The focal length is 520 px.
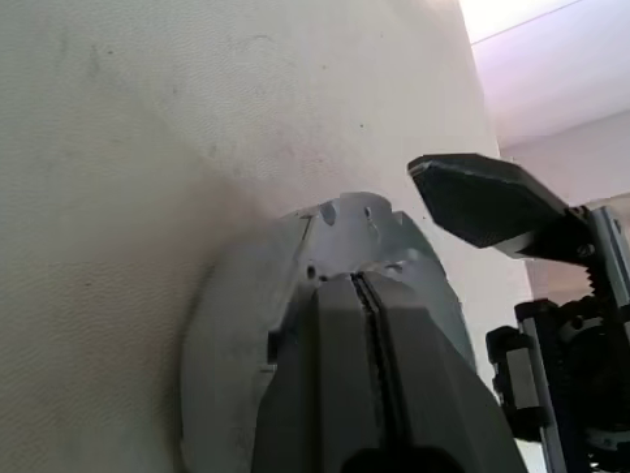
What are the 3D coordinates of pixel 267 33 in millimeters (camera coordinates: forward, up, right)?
(184, 73, -17)

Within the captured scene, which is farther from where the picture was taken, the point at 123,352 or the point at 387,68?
the point at 387,68

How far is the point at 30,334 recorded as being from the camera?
83 mm

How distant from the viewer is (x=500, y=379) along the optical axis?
6.52 inches

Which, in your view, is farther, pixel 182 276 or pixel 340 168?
pixel 340 168

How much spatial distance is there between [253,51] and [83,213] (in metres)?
0.097

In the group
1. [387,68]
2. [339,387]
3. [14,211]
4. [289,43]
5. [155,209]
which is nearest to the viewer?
[339,387]

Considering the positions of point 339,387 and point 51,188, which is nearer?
point 339,387

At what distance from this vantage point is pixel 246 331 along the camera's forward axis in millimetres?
97

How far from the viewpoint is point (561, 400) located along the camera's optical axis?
0.504 feet

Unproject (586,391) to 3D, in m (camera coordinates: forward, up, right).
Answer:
(0.152, -0.046, 0.080)

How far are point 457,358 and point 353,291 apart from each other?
0.064 ft

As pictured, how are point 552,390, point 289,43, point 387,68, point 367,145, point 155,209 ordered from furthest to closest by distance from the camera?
1. point 387,68
2. point 367,145
3. point 289,43
4. point 552,390
5. point 155,209

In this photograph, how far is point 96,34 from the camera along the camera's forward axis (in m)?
0.112

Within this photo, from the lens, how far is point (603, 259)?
0.160 m

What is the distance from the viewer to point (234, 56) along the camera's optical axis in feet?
0.527

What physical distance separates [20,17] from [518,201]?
0.421 ft

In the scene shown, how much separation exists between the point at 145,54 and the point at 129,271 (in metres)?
0.056

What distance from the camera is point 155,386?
103 millimetres

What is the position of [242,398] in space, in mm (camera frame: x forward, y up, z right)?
(93, -30, -13)

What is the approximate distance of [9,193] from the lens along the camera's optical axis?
8.6 centimetres

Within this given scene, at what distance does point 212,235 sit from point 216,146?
1.04 inches

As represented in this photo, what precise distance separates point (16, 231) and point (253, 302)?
44 millimetres
